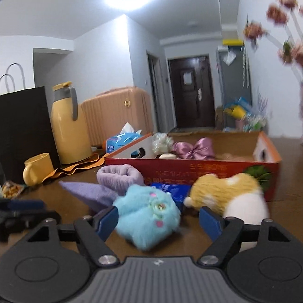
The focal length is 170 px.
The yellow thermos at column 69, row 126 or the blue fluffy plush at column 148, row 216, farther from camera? yellow thermos
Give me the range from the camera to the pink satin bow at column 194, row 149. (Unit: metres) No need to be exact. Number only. 0.43
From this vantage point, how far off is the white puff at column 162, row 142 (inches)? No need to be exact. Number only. 19
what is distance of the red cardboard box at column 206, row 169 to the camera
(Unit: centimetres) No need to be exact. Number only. 26
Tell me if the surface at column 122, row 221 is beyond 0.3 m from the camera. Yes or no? no
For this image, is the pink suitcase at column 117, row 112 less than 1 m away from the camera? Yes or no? yes
